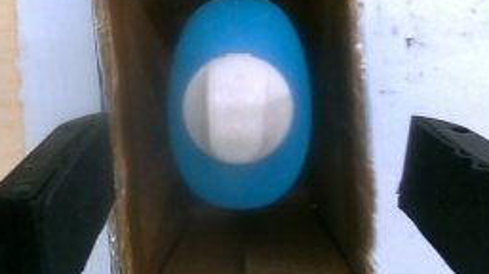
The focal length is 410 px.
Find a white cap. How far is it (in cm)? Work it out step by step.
Location: (238, 99)
Edge pixels: (237, 54), (237, 162)
Apparent size = 162 - 54 = 108 px
True size ≈ 3.2 cm
Distance from the camera = focal length × true size / apparent size = 410 × 3.2 / 108 = 12.1 cm
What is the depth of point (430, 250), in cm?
30.3
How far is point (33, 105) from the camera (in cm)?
32.7
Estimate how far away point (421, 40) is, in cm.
30.6
